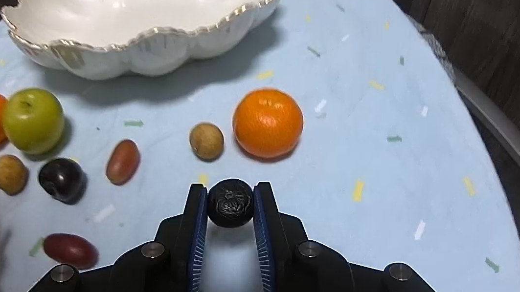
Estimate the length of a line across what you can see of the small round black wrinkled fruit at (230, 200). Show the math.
Actual size ≈ 2.0 cm
Opposite edges: (230, 179), (230, 227)
Size in the image = 227 − 179 = 48 px
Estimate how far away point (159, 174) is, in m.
0.18
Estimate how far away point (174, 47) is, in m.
0.19
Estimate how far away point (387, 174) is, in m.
0.18
